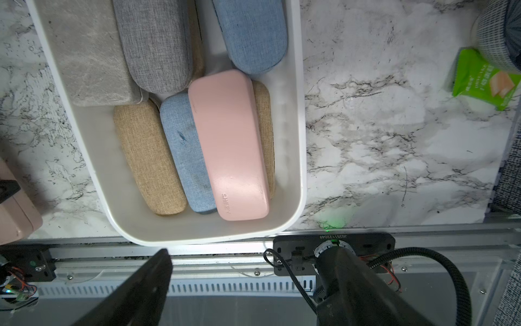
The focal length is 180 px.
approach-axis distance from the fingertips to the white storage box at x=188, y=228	12.0 cm
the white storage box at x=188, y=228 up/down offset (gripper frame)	down: 10.1 cm
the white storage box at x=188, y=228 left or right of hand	left
